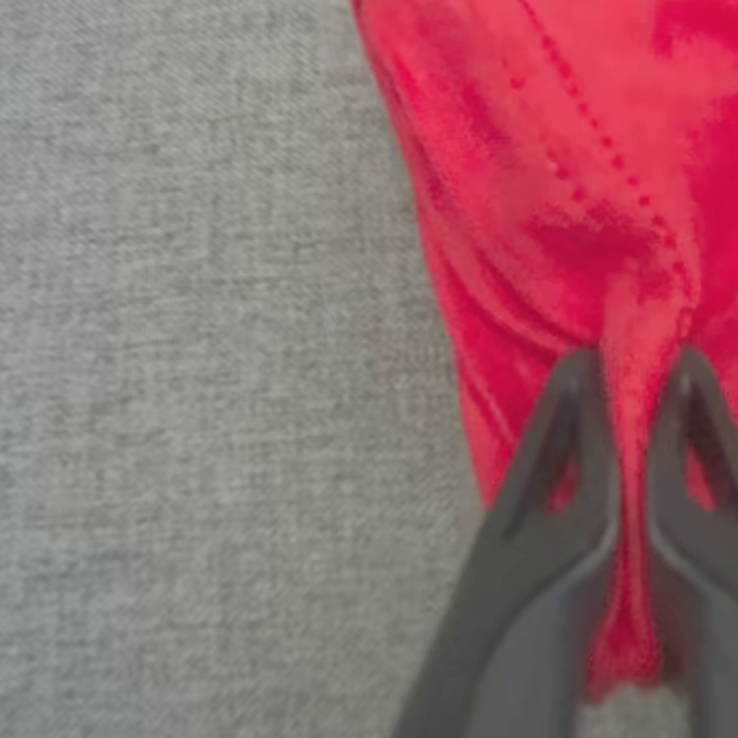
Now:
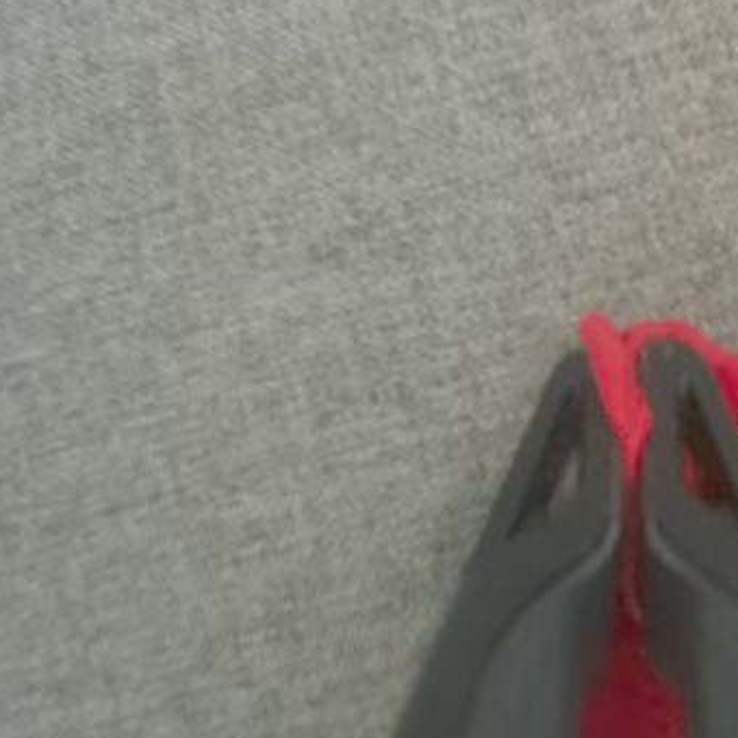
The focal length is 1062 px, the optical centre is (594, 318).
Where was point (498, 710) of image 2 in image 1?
on the gripper
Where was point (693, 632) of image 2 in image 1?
on the gripper
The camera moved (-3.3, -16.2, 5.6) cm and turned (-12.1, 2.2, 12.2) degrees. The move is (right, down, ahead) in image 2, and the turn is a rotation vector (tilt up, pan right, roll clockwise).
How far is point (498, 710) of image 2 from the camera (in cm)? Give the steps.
Match in image 1: it moves with the camera, so can't triangulate
Depth ~ 6.7 cm
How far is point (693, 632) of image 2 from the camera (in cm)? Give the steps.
Match in image 1: it moves with the camera, so can't triangulate
Depth ~ 7.3 cm
